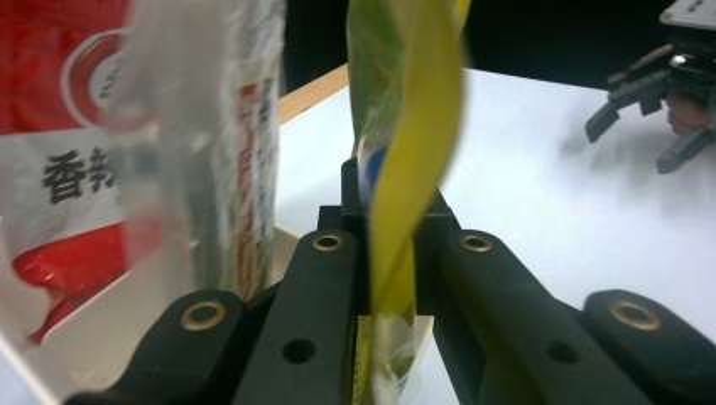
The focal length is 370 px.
The spot at 120,287 appears at a camera distance of 0.207 m.
The spot at 277,203 lies at a distance from the spot at 551,237 of about 0.250 m.
The distance from the camera to the spot at 551,237 comes out to 0.313 m.
Along the optical axis, the spot at 56,203 is offset behind the spot at 313,267 by 0.120 m.
Seen from the camera, the spot at 286,124 lies at a depth of 0.491 m.
The distance of the spot at 4,232 from the spot at 120,287 is about 0.060 m.
